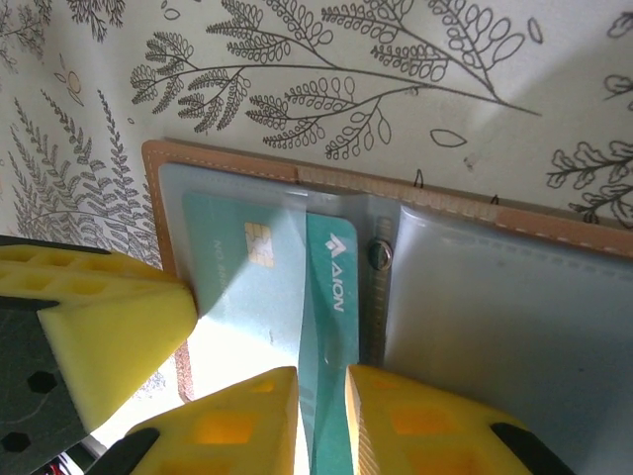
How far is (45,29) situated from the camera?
0.135 m

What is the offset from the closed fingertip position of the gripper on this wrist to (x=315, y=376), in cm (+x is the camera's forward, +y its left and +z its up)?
(0.7, 0.2, -0.1)

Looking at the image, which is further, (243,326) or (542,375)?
(243,326)

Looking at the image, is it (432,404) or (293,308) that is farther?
(293,308)

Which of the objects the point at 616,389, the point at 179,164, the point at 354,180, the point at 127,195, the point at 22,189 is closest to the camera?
the point at 616,389

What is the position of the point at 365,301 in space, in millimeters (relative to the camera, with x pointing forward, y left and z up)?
(88, -11, -15)

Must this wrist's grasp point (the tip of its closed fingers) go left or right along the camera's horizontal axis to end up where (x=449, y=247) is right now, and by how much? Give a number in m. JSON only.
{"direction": "right", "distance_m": 0.022}

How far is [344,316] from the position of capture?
0.088 meters

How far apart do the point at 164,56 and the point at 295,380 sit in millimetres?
91

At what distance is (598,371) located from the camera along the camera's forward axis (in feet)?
0.206

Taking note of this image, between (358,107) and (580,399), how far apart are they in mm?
67

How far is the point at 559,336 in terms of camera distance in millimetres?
64

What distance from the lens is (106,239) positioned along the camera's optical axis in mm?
162

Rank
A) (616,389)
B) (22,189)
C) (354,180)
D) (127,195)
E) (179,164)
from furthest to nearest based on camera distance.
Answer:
1. (22,189)
2. (127,195)
3. (179,164)
4. (354,180)
5. (616,389)

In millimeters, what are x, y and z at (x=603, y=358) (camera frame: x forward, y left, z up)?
(62, -46, -20)

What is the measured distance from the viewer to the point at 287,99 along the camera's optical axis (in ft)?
0.285

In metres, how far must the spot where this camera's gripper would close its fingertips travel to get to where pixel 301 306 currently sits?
0.020

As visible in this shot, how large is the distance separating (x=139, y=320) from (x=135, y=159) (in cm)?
5.6

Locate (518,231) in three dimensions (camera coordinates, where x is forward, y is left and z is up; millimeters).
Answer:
(66, -34, 1)

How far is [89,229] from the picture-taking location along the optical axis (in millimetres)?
168

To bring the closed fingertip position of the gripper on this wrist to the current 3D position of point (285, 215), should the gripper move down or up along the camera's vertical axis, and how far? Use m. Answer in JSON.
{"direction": "up", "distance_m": 0.041}

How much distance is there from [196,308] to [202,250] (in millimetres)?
24

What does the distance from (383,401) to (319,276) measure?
30 millimetres

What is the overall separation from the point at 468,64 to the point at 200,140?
7.3cm

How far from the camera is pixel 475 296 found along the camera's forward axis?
0.070m

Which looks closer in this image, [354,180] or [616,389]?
[616,389]

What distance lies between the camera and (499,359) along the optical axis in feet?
0.235
